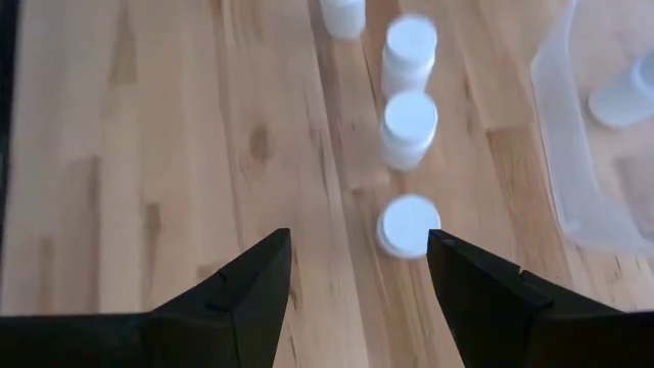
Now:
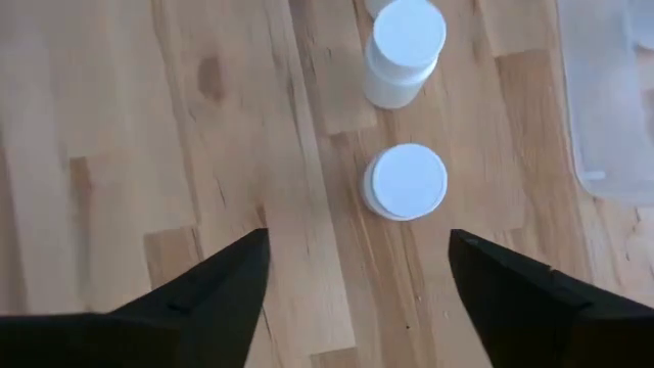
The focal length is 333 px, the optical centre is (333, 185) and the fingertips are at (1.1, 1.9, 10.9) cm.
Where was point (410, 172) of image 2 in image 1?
[412, 217]
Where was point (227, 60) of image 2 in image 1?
[273, 131]
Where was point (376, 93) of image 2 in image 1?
[388, 158]
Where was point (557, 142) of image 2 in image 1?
[542, 199]
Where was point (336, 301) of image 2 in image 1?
[354, 332]
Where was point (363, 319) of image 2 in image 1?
[376, 349]
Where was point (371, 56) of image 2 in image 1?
[383, 130]
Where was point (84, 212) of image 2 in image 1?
[152, 247]
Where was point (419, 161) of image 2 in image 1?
[420, 209]
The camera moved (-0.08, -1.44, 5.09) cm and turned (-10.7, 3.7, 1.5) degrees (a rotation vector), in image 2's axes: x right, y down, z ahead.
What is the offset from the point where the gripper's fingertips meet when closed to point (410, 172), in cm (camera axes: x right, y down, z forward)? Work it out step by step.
Match in image 1: (412, 217)
Lens distortion: small
With the camera's turn undone = (412, 217) rotated by (10.7, -3.7, -1.5) degrees = (390, 153)
Parallax in x = 390 - 410 = -20 px
Pixels from centre = 390 - 333 = 57 px
Depth = (focal length * move right - pixels from centre * move ahead) / parallax = (333 * (-0.08) - 57 * 5.09) / (-20) = (-26.64 - 290.13) / (-20) = -316.77 / (-20) = 15.8 cm
Right of the camera = (x - centre x) * depth / focal length = (410 - 333) * 15.8 / 333 = 3.7 cm
Down from the camera = (y - centre y) * depth / focal length = (172 - 185) * 15.8 / 333 = -0.6 cm
Offset = (right, down, depth) - fingertips = (3.7, -0.6, 15.8) - (1.1, 1.9, 10.9) = (2.6, -2.5, 4.9) cm
If I closed now, would that point be between the fingertips? no
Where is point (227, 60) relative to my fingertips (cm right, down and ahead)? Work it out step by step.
Match in image 1: (273, 131)
Lens distortion: small
With the camera's turn undone = (273, 131) rotated by (10.7, -3.7, -1.5) degrees = (245, 65)
Parallax in x = 245 - 227 = 18 px
Pixels from centre = 245 - 333 = -88 px
Depth = (focal length * move right - pixels from centre * move ahead) / parallax = (333 * (-0.08) - (-88) * 5.09) / 18 = (-26.64 - (-447.92)) / 18 = 421.28 / 18 = 23.4 cm
Right of the camera = (x - centre x) * depth / focal length = (227 - 333) * 23.4 / 333 = -7.4 cm
Down from the camera = (y - centre y) * depth / focal length = (60 - 185) * 23.4 / 333 = -8.8 cm
Offset = (right, down, depth) - fingertips = (-7.4, -8.8, 23.4) - (1.1, 1.9, 10.9) = (-8.5, -10.7, 12.5) cm
If I closed now, would that point be between the fingertips? no
